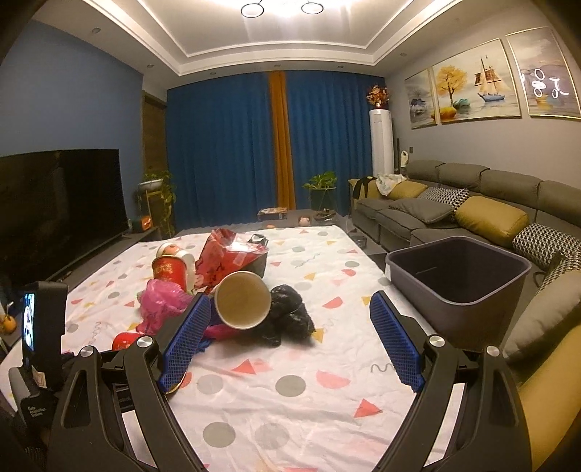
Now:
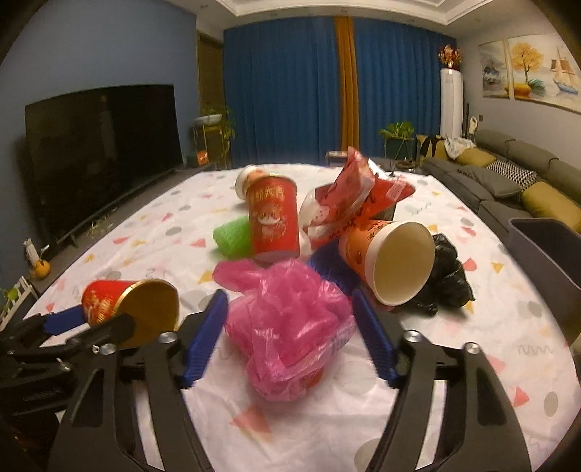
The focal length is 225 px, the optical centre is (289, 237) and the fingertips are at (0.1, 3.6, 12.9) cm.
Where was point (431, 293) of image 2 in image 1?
[275, 329]
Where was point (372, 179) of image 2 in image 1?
[222, 253]
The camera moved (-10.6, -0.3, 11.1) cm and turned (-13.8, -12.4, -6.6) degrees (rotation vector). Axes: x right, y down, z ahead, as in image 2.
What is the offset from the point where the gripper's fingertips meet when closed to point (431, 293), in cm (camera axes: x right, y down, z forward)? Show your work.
Match in image 1: (275, 329)
Lens distortion: too large to triangulate
Estimated depth ≈ 18.5 cm
Right of the camera ≈ 14.0 cm
Down from the camera ≈ 5.6 cm
From the fingertips = (right, down, depth) - fingertips = (14.0, 5.6, 18.5) - (0.1, 3.6, 12.9) = (13.9, 2.0, 5.6) cm
Is that point where the fingertips would close? no
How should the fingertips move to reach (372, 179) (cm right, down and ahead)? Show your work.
Match in image 1: (222, 253)
Lens distortion: too large to triangulate
Estimated depth ≈ 21.3 cm
Right of the camera ≈ 8.4 cm
Down from the camera ≈ -5.9 cm
From the fingertips = (right, down, depth) - fingertips = (8.4, -5.9, 21.3) - (0.1, 3.6, 12.9) = (8.3, -9.5, 8.4) cm
Is that point where the fingertips would close? no
